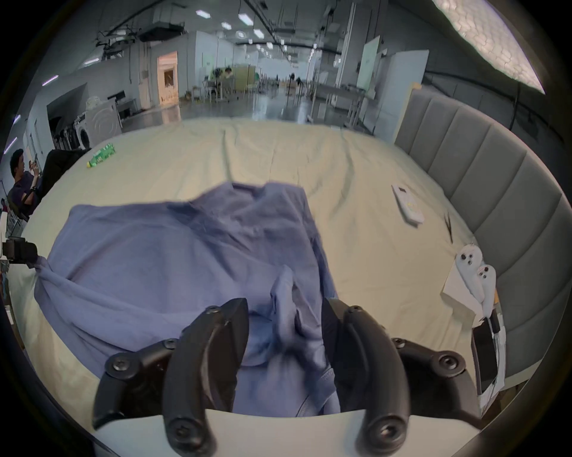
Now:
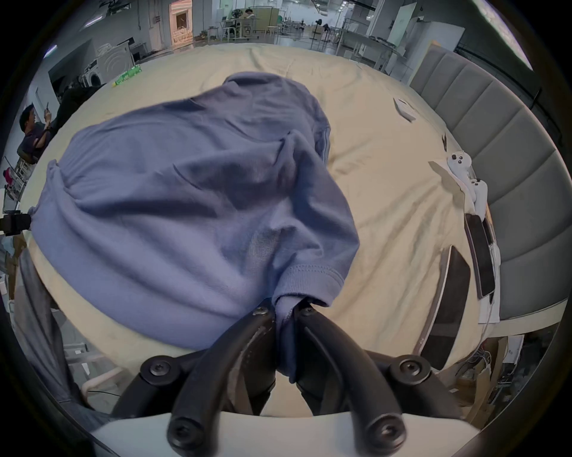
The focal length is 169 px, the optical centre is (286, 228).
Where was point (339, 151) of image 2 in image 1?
hidden
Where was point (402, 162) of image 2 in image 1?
[412, 330]
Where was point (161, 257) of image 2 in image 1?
out of view
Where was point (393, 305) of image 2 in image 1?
out of view
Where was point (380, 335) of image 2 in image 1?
out of view
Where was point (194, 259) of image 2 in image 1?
out of view
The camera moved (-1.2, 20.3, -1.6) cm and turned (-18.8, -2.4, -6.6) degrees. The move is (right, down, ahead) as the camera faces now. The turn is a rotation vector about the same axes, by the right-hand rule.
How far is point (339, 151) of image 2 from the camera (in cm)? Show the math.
In image 1: hidden, so can't triangulate
Depth by eye ~ 19.2 cm
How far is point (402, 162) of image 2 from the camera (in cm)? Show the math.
In image 1: (412, 330)
Lens distortion: too large to triangulate
Depth by eye ~ 21.0 cm
